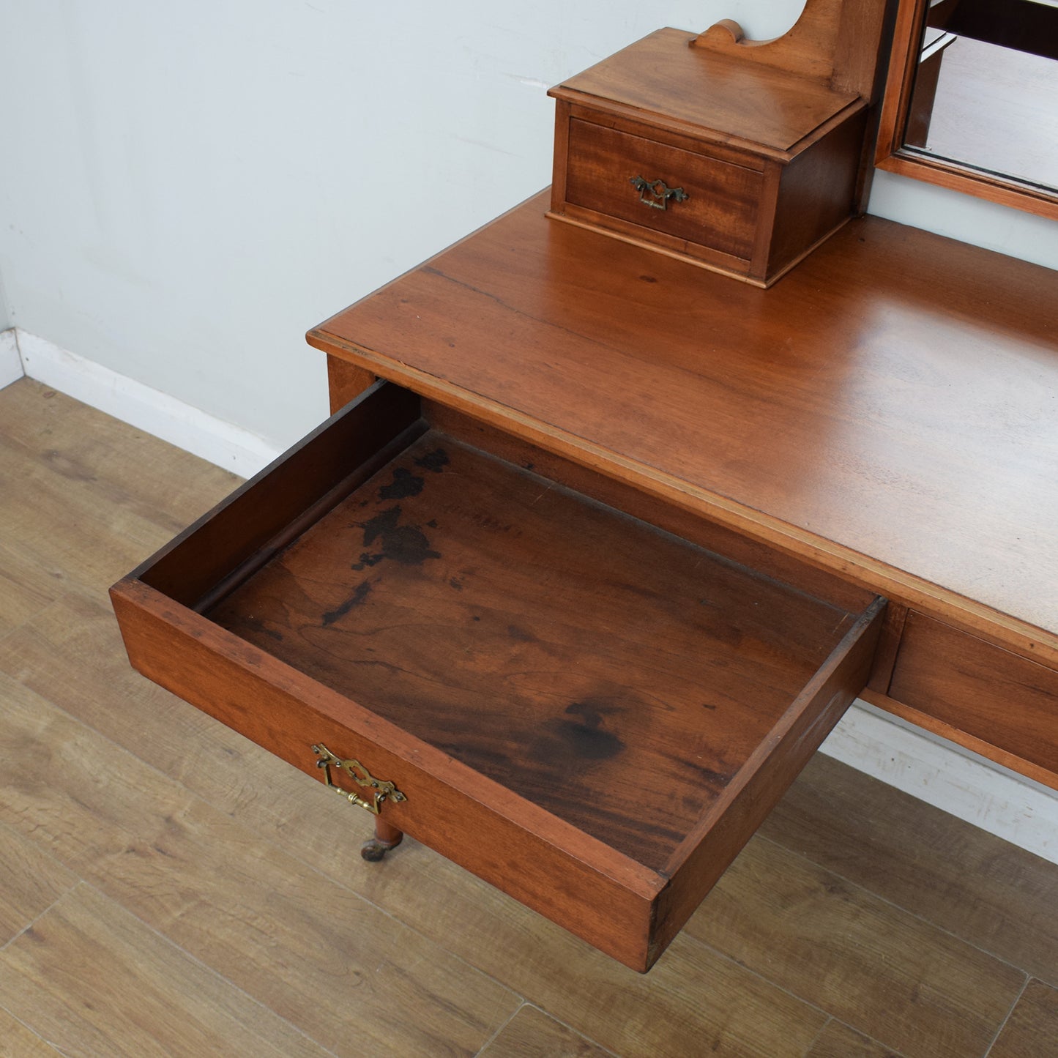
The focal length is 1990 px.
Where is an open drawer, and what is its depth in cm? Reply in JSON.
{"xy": [503, 663], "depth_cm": 156.3}
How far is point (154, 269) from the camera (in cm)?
244.8
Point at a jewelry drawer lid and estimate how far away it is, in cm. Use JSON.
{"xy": [706, 92], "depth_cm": 167.1}
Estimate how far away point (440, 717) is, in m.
1.527
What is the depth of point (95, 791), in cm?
208.1
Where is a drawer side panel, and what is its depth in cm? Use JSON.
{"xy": [768, 775], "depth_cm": 139.9}
